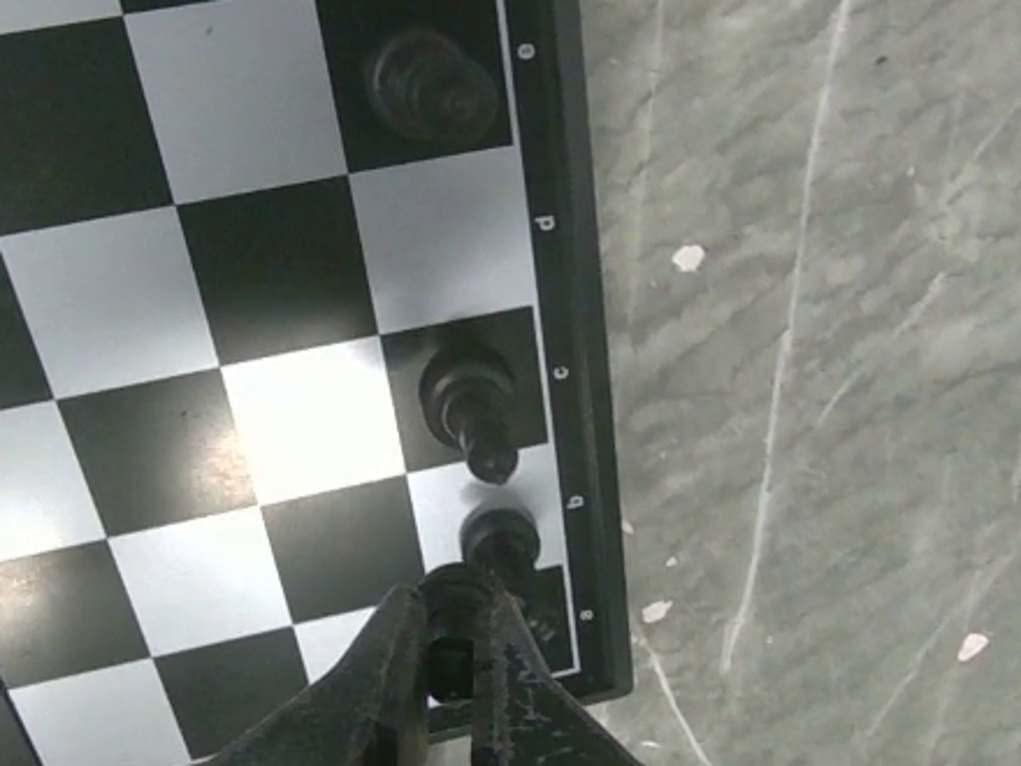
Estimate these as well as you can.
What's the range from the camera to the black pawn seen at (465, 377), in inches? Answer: About 7.9 in.
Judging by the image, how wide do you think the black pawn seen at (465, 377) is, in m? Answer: roughly 0.017 m
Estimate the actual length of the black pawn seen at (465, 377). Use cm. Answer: Roughly 2.5 cm.
